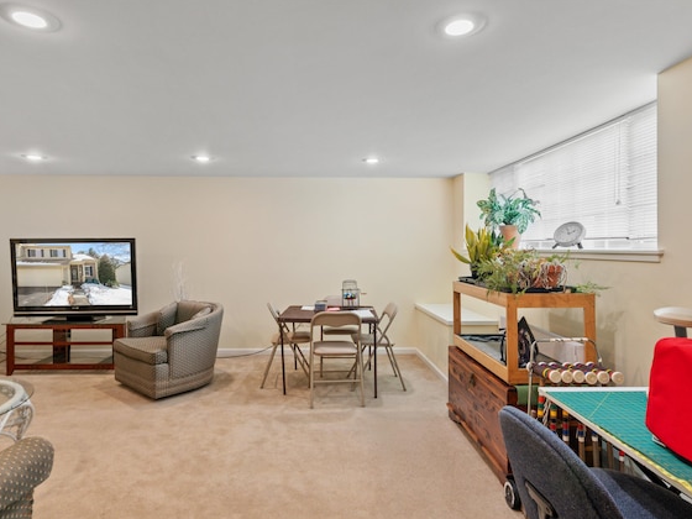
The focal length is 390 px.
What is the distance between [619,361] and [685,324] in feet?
3.26

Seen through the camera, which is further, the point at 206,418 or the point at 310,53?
the point at 206,418

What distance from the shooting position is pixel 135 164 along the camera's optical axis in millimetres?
4032

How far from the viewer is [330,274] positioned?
4890 mm

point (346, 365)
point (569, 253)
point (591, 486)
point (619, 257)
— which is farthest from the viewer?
point (346, 365)

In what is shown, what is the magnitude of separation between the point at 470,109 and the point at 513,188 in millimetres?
1871

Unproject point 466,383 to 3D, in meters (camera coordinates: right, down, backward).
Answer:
(0.83, 0.86, -2.73)

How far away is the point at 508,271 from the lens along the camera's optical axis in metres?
2.28

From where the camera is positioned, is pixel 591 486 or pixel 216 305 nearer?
pixel 591 486

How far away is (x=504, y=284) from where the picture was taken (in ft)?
7.55

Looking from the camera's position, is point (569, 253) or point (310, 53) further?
point (569, 253)

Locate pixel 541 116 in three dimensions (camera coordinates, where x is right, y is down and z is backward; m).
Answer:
(1.32, -0.97, -2.70)

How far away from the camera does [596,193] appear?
297 cm

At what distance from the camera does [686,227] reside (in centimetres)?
191

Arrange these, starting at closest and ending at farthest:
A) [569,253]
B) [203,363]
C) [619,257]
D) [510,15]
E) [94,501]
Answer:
1. [510,15]
2. [94,501]
3. [619,257]
4. [569,253]
5. [203,363]

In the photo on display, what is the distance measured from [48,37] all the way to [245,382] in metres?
3.15

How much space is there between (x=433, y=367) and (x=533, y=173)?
223 centimetres

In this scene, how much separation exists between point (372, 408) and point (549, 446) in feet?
8.11

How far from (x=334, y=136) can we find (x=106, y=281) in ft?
10.4

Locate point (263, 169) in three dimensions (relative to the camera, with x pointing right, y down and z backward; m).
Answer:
(-0.93, -1.01, -4.34)

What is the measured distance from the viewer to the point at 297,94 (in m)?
2.24

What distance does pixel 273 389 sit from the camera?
3654 millimetres

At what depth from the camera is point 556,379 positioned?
1.84 m
